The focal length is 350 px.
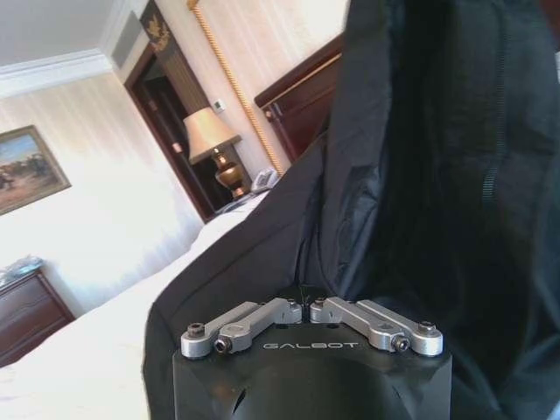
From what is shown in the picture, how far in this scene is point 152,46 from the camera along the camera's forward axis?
2923mm

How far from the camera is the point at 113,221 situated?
11.067ft

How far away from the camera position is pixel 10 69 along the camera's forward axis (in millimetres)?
3005

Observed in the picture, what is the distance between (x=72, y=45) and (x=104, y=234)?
1793mm

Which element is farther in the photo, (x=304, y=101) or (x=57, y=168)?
(x=57, y=168)

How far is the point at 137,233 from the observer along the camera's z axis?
350.4 centimetres

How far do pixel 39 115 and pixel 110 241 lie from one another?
130.8 cm

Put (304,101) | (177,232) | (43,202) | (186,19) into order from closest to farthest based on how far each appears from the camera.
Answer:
(304,101) < (186,19) < (43,202) < (177,232)

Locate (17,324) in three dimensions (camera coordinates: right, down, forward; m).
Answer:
(-1.869, 0.778, 2.414)

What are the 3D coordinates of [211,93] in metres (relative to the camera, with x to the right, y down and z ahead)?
(-0.569, -0.975, 2.764)

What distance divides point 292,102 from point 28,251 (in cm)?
256.3

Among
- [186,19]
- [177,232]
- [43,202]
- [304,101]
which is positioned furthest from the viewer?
[177,232]

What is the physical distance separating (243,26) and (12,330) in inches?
103.12

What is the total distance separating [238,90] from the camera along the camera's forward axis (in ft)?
8.341

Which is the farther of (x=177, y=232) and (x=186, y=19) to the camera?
(x=177, y=232)

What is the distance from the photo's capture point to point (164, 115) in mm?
3720

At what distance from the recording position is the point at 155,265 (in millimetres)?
3564

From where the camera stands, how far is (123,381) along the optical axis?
653 millimetres

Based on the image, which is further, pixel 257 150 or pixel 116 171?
pixel 116 171

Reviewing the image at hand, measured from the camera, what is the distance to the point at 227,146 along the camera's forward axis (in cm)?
266.1

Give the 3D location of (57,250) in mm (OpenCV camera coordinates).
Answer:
(-2007, 324, 3050)

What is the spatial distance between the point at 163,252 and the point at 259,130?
1.818 meters

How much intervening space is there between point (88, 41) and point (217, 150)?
1.937 m
